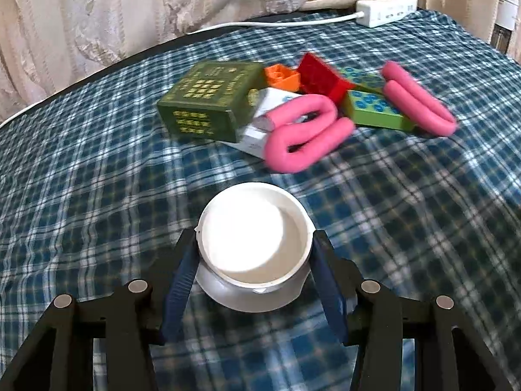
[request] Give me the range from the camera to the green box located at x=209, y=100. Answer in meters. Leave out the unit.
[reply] 0.173
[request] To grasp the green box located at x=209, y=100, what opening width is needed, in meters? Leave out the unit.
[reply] 0.072
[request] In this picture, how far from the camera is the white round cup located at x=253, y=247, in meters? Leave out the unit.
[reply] 0.110
